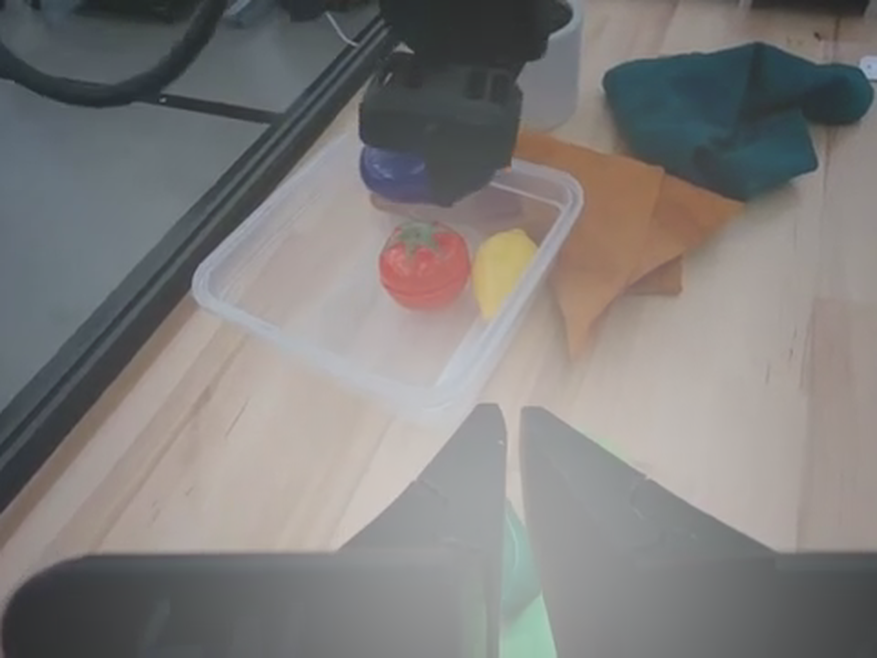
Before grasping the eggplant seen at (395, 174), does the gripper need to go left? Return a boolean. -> True
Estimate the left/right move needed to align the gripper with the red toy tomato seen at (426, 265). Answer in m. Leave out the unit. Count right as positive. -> -0.028
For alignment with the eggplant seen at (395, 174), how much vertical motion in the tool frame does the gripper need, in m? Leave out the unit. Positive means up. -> +0.027
